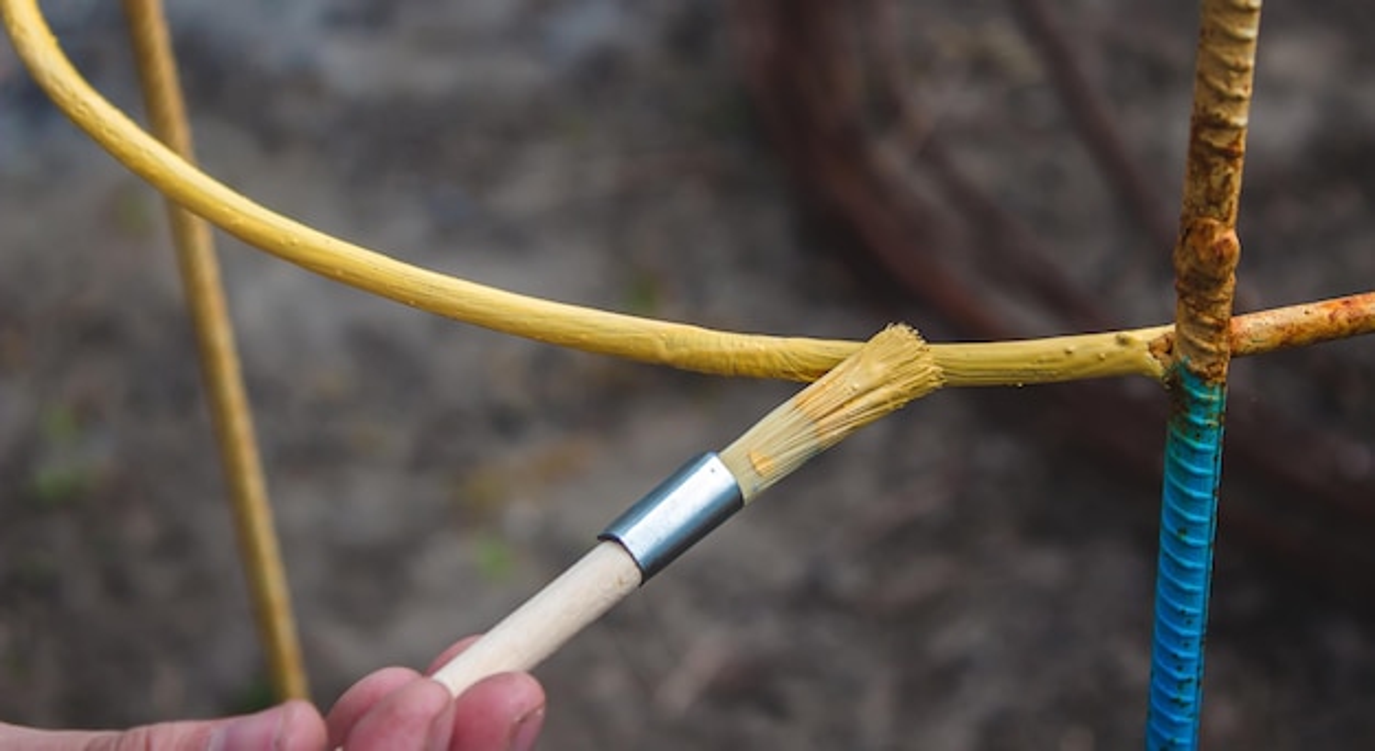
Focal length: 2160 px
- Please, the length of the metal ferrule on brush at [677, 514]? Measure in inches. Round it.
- 1in
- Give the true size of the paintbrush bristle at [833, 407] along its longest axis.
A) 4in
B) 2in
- B
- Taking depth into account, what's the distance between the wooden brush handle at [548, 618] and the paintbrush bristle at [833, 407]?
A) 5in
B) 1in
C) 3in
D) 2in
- C
